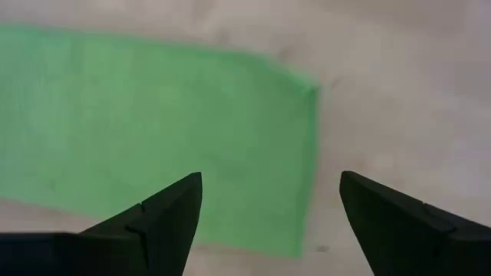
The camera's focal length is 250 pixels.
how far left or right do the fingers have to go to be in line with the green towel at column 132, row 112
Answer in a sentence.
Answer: To be in line with the green towel at column 132, row 112, the fingertips should slide 11 centimeters to the left.
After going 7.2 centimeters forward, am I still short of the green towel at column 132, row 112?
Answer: Yes
